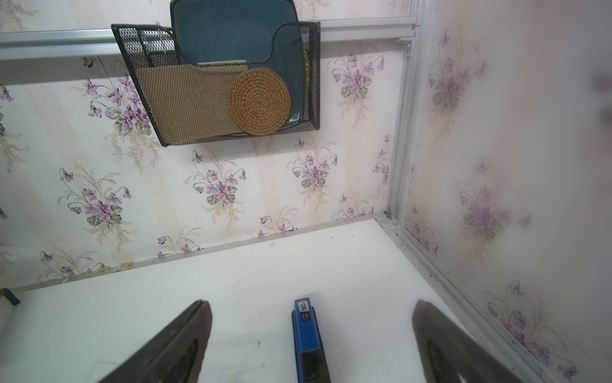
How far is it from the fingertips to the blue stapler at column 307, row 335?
0.214 m.
